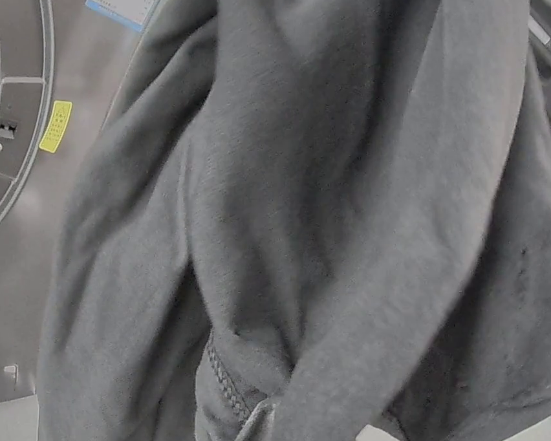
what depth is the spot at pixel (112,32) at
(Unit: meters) 0.286 meters
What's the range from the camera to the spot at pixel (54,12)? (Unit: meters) 0.240 meters
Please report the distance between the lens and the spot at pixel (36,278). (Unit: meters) 0.367 meters
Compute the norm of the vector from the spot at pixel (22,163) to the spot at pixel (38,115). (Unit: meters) 0.053 meters
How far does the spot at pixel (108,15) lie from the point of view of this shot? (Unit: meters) 0.273 meters
